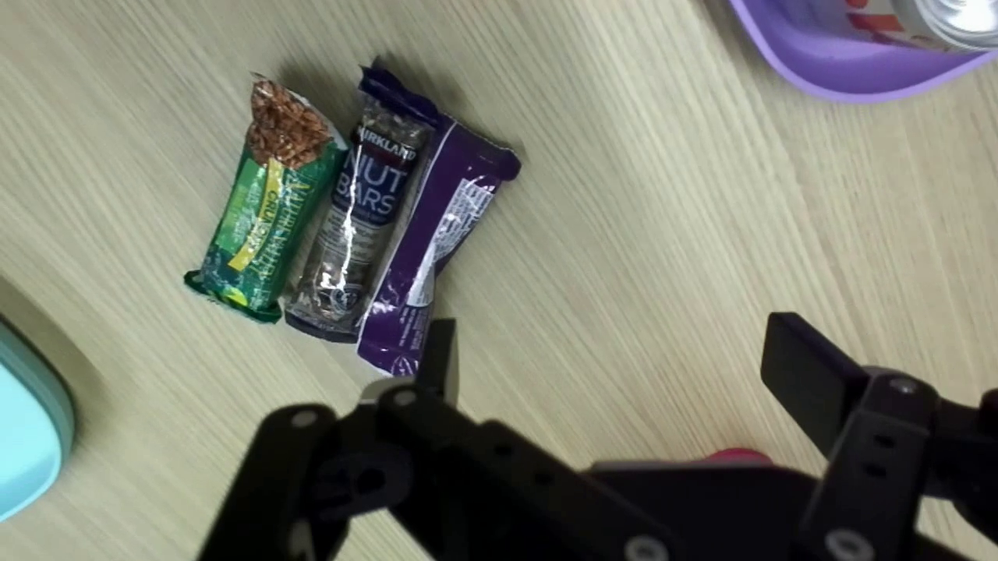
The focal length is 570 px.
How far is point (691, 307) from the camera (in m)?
0.32
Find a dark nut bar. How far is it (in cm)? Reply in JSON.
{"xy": [362, 209], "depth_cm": 28.2}
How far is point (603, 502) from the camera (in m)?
0.08
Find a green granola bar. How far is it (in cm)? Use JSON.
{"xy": [261, 225], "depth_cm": 28.2}
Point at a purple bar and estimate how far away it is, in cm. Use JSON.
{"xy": [441, 234], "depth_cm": 28.7}
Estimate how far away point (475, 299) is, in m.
0.33
